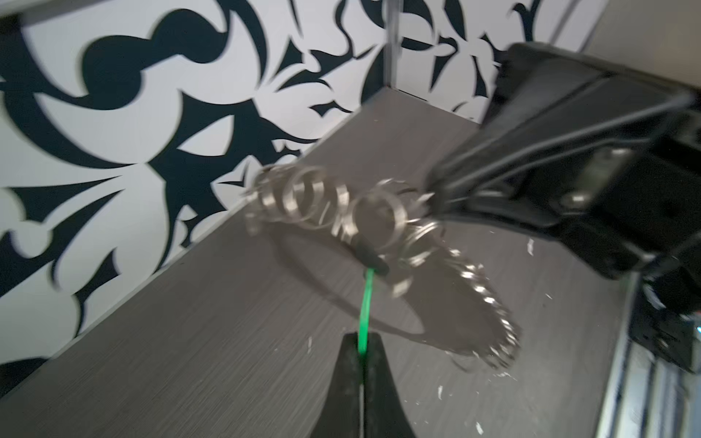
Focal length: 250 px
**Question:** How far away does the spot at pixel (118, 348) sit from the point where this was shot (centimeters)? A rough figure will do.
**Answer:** 43

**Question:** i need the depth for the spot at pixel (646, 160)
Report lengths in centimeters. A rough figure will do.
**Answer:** 9

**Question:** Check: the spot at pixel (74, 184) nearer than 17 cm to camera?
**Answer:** no

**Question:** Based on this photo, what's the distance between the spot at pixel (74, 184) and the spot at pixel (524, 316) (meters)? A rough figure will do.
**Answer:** 0.75

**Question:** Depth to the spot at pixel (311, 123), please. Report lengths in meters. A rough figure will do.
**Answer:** 0.70

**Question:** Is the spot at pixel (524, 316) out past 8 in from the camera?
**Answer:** yes

